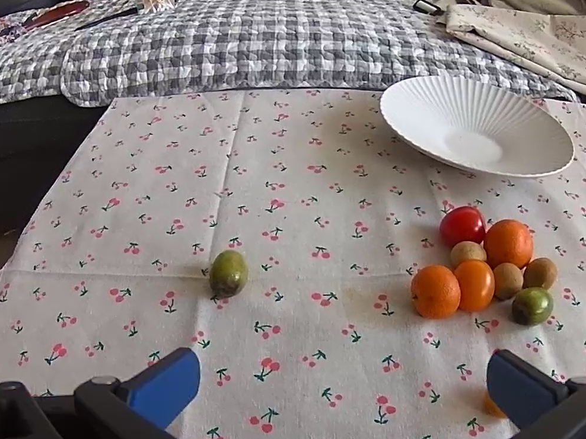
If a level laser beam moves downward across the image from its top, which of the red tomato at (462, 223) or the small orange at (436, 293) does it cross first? the red tomato
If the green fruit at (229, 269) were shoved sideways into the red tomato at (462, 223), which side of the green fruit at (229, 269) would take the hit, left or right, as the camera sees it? right
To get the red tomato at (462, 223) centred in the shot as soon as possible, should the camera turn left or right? right
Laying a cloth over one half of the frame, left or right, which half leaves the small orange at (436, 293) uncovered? left
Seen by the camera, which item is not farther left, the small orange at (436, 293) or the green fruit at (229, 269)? the small orange
